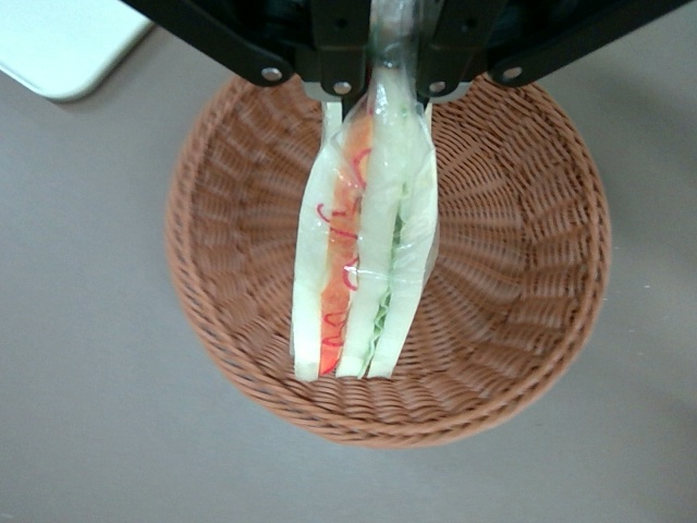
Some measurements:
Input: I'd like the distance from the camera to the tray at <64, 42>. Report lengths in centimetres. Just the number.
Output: 36.1
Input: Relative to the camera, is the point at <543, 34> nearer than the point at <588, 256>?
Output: yes
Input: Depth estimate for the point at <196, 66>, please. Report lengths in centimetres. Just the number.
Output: 36.3
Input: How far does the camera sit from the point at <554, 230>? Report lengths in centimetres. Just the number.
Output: 30.8
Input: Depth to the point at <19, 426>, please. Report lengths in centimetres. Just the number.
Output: 29.3
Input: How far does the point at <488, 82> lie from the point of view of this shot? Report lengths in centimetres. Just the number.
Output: 31.7
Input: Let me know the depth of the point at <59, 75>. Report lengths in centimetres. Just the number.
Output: 35.4
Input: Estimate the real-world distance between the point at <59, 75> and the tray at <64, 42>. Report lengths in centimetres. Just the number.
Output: 3.3
